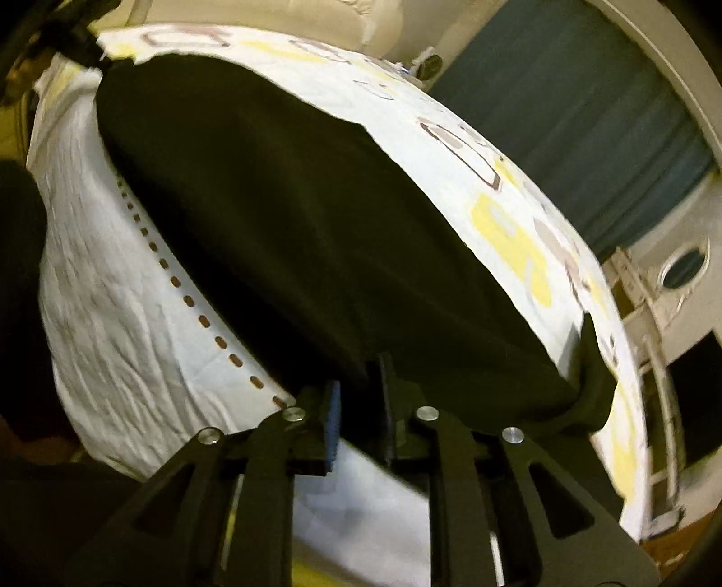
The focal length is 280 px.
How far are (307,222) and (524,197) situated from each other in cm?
73.5

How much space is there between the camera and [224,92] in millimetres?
179

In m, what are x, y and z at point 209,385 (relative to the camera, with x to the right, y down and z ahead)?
(-0.053, 0.033, 0.082)

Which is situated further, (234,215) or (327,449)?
(234,215)

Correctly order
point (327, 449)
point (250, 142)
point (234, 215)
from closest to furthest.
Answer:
point (327, 449)
point (234, 215)
point (250, 142)

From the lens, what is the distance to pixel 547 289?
0.31 meters

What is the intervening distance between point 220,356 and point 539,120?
2.92 meters

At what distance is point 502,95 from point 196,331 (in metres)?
2.97

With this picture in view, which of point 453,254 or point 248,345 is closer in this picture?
point 248,345

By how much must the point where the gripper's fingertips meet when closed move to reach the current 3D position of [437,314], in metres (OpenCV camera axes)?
(0.040, -0.024, 0.017)

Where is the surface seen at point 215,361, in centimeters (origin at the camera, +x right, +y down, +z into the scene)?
(-5.3, 2.5, 8.9)

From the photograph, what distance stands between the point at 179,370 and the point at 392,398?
7.4 centimetres

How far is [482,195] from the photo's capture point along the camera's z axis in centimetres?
39.0

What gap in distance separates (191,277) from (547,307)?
1.118 feet

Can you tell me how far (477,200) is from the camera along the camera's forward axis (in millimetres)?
352

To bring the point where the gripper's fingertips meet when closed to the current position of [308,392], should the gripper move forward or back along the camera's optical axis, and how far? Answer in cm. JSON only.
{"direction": "back", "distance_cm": 4.3}

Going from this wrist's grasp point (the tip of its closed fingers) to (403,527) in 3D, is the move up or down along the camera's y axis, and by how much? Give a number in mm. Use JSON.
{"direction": "down", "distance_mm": 56}

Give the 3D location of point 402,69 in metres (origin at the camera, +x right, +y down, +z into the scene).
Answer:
(0.281, -1.531, 1.445)

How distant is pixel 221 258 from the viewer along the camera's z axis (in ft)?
0.35

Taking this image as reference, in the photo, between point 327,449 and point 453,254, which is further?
point 453,254

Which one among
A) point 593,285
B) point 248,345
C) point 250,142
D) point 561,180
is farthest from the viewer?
point 561,180

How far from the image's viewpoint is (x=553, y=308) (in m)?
0.29

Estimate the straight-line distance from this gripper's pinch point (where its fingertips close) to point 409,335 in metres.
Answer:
0.03

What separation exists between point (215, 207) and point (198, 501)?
0.12 m

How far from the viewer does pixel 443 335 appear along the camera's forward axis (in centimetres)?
14.3

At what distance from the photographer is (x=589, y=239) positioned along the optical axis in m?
2.08

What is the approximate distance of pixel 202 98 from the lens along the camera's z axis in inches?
6.44
